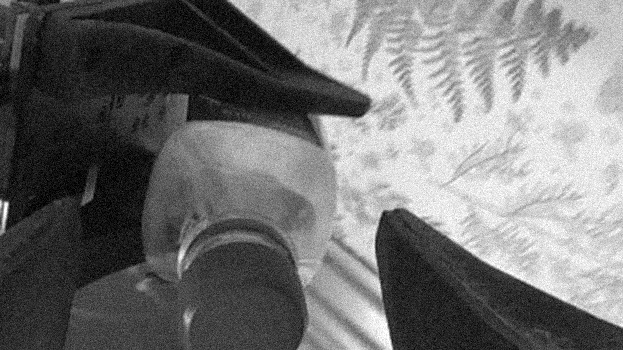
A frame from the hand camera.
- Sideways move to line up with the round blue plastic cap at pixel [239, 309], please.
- About 0.3 centimeters right.
